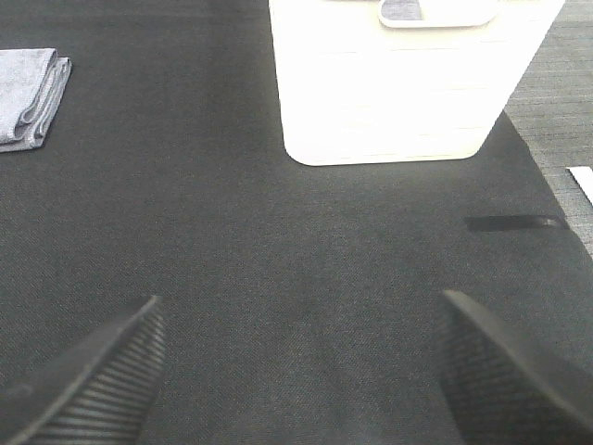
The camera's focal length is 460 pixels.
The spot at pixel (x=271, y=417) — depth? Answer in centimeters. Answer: 33.5 cm
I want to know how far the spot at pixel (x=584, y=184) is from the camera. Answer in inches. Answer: 55.3 in
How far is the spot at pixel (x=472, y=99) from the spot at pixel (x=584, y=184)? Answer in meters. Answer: 1.202 m
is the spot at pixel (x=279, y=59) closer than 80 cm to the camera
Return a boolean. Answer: true
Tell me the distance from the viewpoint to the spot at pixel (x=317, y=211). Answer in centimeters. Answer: 45.6 cm
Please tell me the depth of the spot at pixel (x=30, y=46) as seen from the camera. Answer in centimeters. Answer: 61.0 cm
